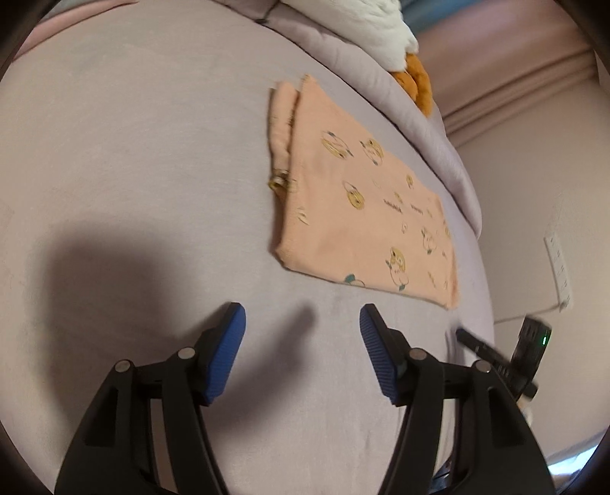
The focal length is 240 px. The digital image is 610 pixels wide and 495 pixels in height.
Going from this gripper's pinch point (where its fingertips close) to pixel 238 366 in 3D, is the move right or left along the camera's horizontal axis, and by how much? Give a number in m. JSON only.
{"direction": "left", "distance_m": 0.031}

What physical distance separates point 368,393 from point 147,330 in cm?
14.4

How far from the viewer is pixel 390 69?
46.0 cm

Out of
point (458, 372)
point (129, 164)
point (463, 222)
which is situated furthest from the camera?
point (463, 222)

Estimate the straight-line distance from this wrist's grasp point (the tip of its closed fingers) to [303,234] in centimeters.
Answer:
4.9

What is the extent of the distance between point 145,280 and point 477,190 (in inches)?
62.63

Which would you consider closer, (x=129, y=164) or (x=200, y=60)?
(x=129, y=164)

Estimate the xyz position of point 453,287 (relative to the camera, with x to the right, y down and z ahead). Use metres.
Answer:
(0.253, 0.066, 0.339)

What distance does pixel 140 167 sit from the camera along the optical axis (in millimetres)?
94

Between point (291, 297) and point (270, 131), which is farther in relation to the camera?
point (270, 131)

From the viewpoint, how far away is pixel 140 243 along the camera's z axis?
86 mm

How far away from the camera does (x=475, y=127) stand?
110.8 centimetres

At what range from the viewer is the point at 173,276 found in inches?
3.65

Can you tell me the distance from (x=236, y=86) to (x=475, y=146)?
5.479 feet

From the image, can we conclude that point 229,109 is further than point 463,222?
No

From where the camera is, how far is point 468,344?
0.255 meters

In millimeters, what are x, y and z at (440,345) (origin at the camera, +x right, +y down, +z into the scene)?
(171, 123, 244)

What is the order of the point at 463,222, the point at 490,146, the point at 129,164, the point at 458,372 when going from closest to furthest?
1. the point at 458,372
2. the point at 129,164
3. the point at 463,222
4. the point at 490,146

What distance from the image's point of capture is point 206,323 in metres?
0.095

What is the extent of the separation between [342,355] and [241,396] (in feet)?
0.232

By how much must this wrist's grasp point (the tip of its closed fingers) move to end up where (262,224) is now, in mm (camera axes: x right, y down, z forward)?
(-25, -49, 5)

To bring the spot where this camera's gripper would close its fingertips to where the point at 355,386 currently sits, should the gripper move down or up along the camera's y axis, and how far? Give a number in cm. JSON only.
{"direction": "down", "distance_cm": 5.6}

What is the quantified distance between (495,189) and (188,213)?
5.095 ft

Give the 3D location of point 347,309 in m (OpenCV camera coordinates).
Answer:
(0.029, 0.042, 0.155)

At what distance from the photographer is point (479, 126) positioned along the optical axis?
1086mm

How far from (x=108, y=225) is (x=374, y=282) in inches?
7.29

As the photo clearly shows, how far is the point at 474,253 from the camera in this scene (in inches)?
25.34
